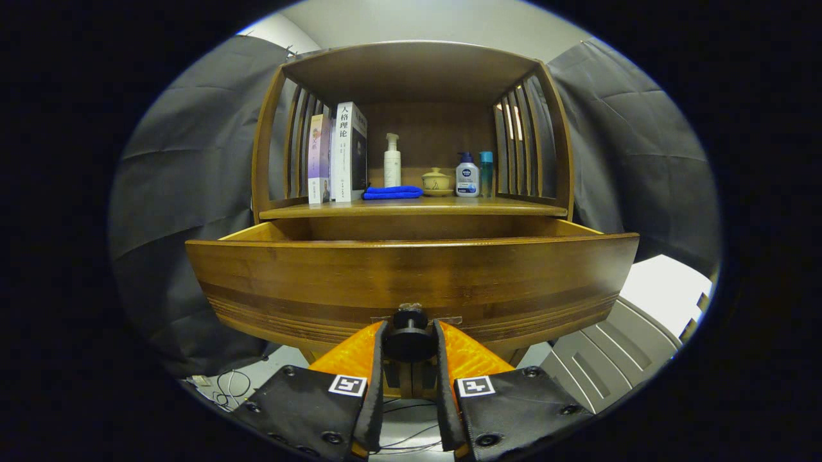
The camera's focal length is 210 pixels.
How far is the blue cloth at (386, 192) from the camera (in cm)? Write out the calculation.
Physical span ~ 13.7 cm
Edge pixels: (362, 193), (422, 191)
Apparent span = sqrt((422 - 362)**2 + (193 - 191)**2) = 60 px
Depth = focal length * physical span / apparent span = 210 * 13.7 / 60 = 48.0 cm
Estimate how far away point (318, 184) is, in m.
0.407
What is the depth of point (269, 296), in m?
0.152
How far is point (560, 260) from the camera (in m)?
0.146
